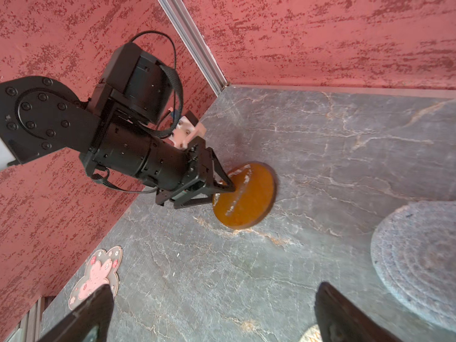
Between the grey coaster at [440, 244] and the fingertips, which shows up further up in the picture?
The grey coaster at [440, 244].
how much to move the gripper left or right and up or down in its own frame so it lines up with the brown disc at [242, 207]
Right 51 millimeters and down 92 millimeters.
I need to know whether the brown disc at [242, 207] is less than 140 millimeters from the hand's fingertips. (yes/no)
No.
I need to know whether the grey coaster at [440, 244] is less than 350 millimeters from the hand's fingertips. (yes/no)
Yes.
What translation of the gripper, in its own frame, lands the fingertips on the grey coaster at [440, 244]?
Right 207 millimeters, down 45 millimeters and forward 76 millimeters.
